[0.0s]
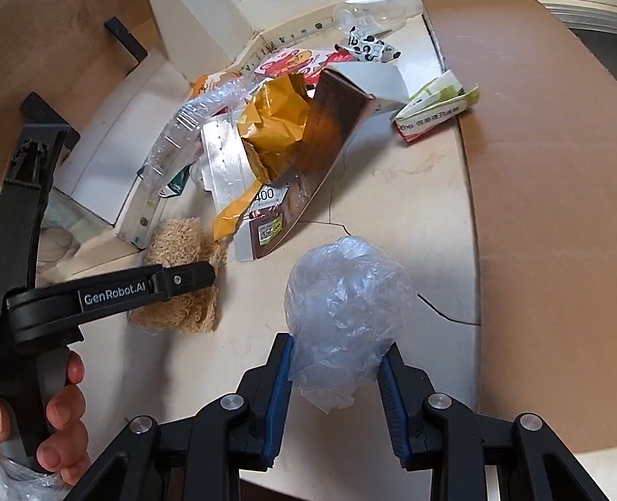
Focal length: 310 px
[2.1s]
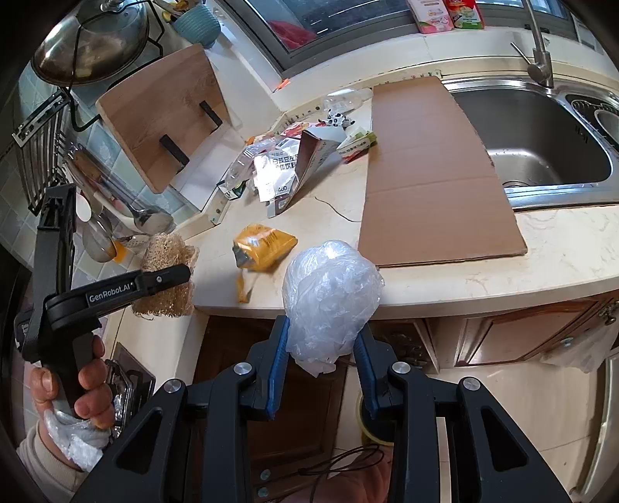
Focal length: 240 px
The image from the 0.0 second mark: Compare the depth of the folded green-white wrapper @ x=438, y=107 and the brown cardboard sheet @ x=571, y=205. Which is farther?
The folded green-white wrapper.
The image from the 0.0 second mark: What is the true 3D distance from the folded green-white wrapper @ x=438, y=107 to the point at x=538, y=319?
145 mm.
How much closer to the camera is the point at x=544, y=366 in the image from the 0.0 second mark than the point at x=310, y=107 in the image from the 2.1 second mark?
458 mm.
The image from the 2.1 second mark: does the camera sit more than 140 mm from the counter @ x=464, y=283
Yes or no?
Yes.
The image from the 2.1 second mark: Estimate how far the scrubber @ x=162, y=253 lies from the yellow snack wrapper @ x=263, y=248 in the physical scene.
121 mm.
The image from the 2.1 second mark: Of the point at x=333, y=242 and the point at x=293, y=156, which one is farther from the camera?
The point at x=293, y=156.
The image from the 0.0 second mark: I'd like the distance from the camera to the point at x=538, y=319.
115 mm.
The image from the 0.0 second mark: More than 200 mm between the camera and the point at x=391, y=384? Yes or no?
No.
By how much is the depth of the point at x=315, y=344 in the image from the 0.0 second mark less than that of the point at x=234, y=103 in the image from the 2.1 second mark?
381 mm.
